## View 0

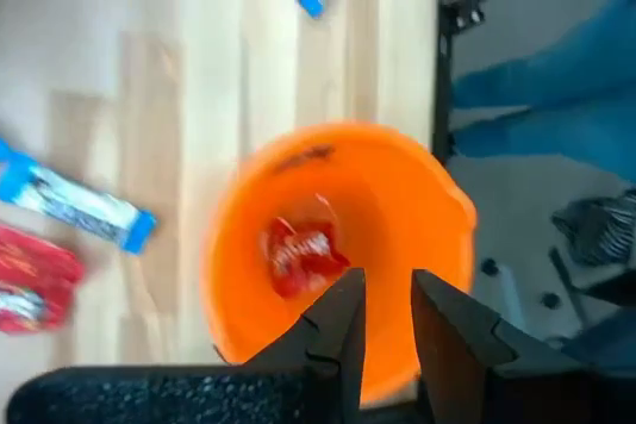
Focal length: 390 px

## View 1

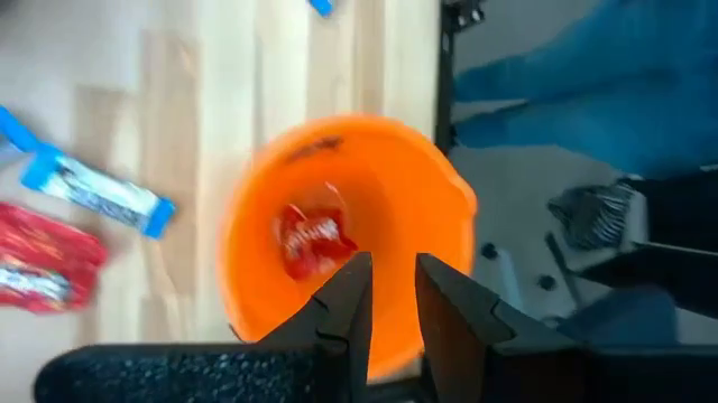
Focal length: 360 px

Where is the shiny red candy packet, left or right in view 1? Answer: left
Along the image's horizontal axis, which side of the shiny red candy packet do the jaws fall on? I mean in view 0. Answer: right
